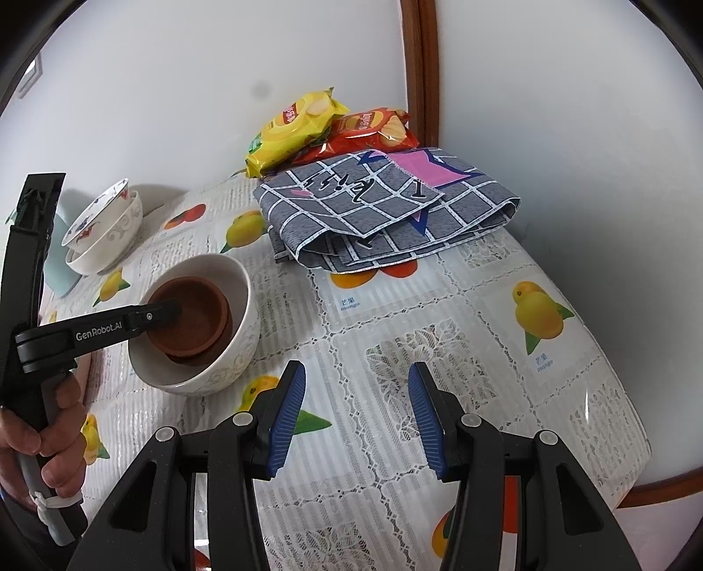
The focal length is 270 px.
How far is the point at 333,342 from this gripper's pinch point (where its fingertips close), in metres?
0.09

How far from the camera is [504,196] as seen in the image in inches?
9.34

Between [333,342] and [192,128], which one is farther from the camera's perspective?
[192,128]

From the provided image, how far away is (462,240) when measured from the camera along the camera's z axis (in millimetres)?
256

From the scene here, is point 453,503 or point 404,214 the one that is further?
point 404,214

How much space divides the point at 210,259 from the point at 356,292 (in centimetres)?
13.3

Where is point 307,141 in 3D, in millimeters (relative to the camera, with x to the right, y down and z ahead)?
(-73, -233, 345)

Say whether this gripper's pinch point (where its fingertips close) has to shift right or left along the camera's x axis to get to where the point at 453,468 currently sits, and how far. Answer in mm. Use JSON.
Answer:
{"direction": "right", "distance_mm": 26}

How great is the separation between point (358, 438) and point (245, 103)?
54.6 cm

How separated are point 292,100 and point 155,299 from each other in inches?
17.58

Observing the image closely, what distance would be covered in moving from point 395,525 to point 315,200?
29.9 cm

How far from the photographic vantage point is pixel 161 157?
1.225 ft

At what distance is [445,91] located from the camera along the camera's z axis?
0.40 meters

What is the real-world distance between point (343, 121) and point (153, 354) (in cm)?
41.6

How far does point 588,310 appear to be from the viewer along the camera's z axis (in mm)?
283

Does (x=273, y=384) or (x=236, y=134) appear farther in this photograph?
(x=236, y=134)

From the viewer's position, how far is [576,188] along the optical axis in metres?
0.24

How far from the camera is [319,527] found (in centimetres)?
13.0

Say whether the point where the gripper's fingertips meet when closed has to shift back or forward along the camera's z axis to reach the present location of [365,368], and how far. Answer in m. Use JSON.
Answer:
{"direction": "forward", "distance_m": 0.069}

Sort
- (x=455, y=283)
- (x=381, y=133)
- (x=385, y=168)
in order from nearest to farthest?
(x=455, y=283) → (x=385, y=168) → (x=381, y=133)

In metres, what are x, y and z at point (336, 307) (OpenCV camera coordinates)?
(-0.018, 0.007, 0.233)

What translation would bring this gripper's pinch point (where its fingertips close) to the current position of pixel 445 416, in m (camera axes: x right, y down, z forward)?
(0.028, 0.002, -0.050)

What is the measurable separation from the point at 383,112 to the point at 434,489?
46.8 cm

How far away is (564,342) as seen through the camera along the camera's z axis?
17.9cm

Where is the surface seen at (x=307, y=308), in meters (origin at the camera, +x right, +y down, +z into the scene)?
(-0.044, 0.008, 0.236)

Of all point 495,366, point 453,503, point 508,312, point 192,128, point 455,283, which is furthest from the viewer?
point 192,128

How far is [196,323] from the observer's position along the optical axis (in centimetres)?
18.3
